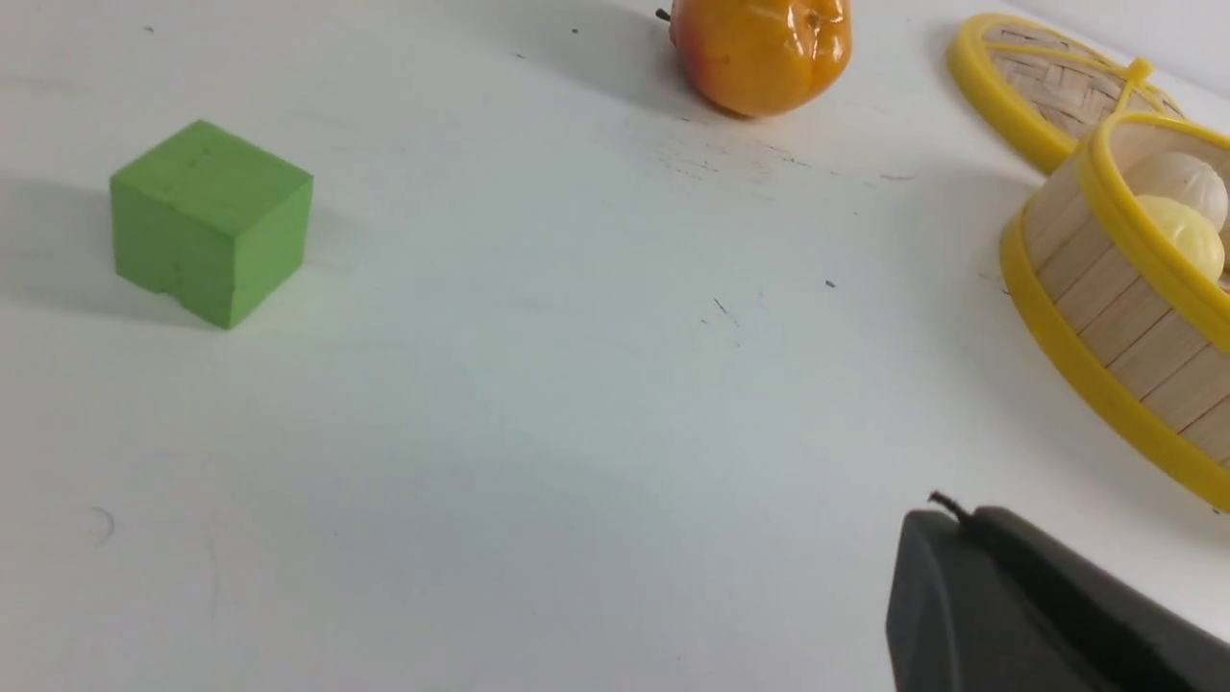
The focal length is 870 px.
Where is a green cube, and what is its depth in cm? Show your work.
Position in the image: (212, 221)
Edges: (114, 174), (298, 266)
Size in pixels = √((298 - 114)² + (266 - 174)²) = 206 px
Real size ≈ 5.1 cm
Distance = focal length × real size / size in pixels = 870 × 5.1 / 206 = 21.5 cm
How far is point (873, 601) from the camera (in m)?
0.25
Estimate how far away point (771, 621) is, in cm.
23.0
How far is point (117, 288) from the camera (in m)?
0.22
